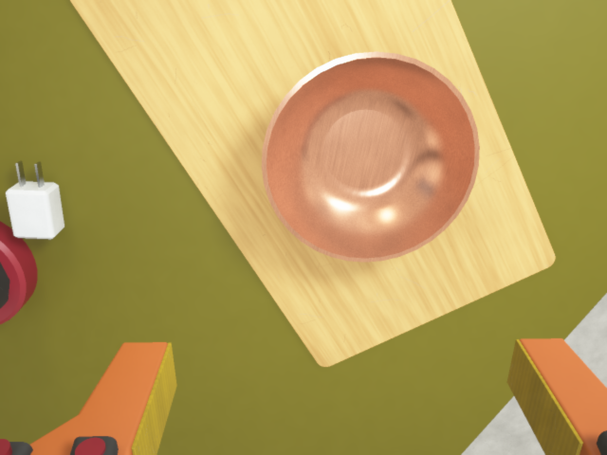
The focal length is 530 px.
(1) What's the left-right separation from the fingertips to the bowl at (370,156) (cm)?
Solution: Right: 4.1 cm.
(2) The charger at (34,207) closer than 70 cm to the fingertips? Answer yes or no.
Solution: Yes.
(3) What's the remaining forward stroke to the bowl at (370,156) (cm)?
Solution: 25.9 cm.
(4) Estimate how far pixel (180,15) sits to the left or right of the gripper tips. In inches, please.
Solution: Left: 3.2 in.
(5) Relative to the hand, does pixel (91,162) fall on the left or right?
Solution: Left.
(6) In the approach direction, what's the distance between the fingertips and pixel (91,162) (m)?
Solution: 0.266 m.
